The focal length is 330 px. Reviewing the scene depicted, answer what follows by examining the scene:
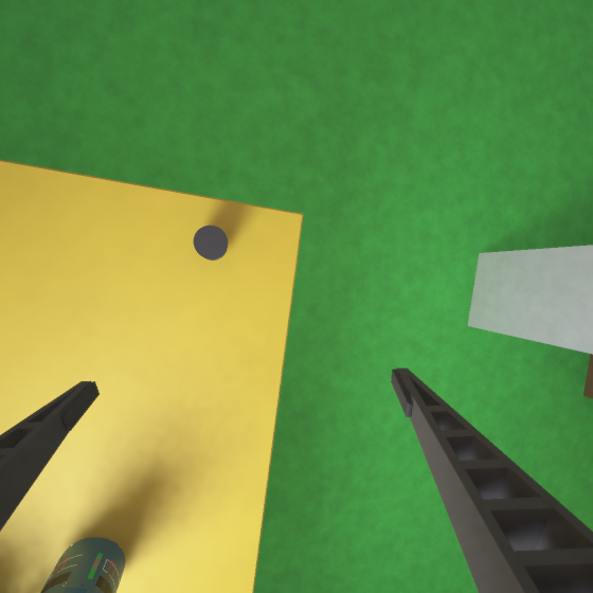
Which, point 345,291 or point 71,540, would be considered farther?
point 345,291

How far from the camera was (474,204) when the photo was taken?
144.6 centimetres

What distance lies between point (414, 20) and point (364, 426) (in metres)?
1.674

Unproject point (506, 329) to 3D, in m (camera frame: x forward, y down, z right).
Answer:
(1.277, 0.129, 0.812)

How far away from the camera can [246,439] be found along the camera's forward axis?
0.384 meters

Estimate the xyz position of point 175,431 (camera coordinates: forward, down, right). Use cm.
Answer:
(36.6, 15.0, -13.4)

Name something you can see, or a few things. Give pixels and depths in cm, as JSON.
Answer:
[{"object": "cylinder", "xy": [211, 243], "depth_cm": 32.1}]

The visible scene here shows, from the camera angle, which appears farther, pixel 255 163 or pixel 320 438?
pixel 320 438

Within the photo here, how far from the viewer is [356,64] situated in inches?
50.77

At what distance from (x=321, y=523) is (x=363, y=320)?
0.883 meters

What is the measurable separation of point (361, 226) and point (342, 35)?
72.6 centimetres

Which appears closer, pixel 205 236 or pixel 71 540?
pixel 205 236

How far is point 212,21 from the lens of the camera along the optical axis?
1.170 metres

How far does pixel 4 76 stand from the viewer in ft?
3.458

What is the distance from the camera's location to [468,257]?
57.44 inches

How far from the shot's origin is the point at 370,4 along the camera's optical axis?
1.284 m

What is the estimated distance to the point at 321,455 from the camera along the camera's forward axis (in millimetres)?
1381

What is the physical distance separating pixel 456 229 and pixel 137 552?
149.6 cm
